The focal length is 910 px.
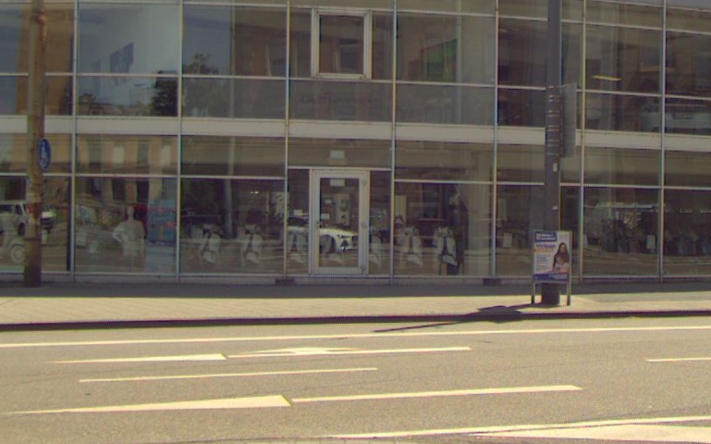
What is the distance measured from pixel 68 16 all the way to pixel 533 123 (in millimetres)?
11861

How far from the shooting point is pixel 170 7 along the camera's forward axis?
19022 millimetres

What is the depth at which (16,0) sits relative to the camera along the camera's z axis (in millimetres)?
20278

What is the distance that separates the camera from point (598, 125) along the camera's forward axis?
2001cm

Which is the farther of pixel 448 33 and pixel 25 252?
pixel 448 33

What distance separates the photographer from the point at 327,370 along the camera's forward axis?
8933mm

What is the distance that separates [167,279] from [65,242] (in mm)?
2348

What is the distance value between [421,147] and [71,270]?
313 inches

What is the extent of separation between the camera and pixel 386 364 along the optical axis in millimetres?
9277

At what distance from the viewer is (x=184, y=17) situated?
21.7 m

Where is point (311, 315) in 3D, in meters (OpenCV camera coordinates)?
(-0.69, 1.40, 14.23)

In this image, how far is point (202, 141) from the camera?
789 inches

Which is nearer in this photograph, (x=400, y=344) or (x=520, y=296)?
(x=400, y=344)

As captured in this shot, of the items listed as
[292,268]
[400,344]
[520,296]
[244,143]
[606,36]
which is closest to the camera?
[400,344]

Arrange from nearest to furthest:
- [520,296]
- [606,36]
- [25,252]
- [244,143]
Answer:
[520,296]
[25,252]
[244,143]
[606,36]

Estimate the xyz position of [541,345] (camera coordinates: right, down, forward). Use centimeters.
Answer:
(223, 142, 1087)

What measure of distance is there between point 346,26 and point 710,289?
1083 centimetres

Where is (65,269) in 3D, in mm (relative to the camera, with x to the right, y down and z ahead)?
(-5963, 947, 18857)

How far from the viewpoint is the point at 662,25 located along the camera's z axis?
67.0 ft

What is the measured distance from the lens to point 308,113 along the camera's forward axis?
747 inches

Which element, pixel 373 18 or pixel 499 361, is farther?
pixel 373 18

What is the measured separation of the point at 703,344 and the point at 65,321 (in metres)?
8.72

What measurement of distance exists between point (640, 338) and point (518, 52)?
15735 millimetres
